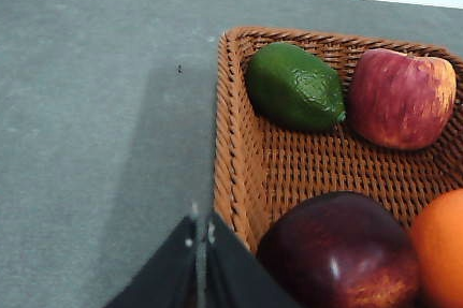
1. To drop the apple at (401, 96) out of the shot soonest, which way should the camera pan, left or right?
Left
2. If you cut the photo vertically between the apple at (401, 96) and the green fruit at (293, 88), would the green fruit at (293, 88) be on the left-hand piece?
Yes
